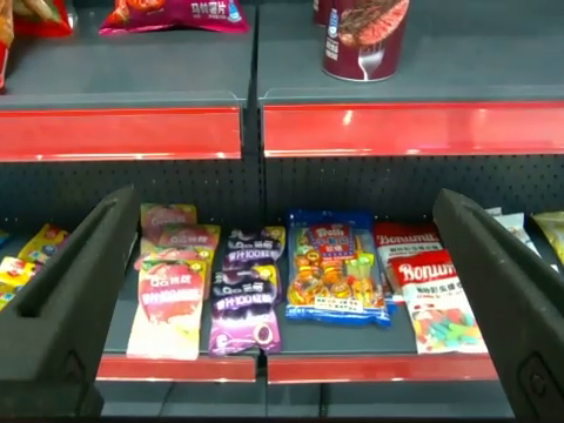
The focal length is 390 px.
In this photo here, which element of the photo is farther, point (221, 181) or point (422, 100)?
point (221, 181)

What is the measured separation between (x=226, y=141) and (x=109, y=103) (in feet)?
0.31

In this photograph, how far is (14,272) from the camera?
0.67 metres

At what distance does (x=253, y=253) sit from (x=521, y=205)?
545 millimetres

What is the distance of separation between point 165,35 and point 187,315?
39.8 centimetres

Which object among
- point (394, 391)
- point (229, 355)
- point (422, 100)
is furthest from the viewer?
point (394, 391)

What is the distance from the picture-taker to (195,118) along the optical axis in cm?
29.6

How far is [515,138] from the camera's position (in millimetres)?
305

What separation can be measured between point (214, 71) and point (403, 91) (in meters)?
0.16

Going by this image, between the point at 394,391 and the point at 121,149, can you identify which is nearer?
the point at 121,149

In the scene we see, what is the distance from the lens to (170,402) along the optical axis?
2.896 feet

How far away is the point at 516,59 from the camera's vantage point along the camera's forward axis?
13.65 inches

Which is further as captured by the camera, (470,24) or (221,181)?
(221,181)

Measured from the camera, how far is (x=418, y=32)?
1.340ft

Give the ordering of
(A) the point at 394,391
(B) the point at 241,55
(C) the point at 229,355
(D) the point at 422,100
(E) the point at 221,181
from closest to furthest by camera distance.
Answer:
(D) the point at 422,100, (B) the point at 241,55, (C) the point at 229,355, (E) the point at 221,181, (A) the point at 394,391

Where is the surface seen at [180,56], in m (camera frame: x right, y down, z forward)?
(-0.100, -0.152, 0.377)

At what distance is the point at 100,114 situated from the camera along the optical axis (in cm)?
29.5

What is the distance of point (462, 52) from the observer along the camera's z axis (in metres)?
0.36

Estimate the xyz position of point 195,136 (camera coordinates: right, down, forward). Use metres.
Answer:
(-0.067, -0.058, 0.300)

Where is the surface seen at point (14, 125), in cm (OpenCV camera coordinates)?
(-21.5, -7.0, 29.9)

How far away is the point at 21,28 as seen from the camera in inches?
16.97

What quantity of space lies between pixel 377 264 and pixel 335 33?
0.45m

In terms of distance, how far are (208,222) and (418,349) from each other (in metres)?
0.45
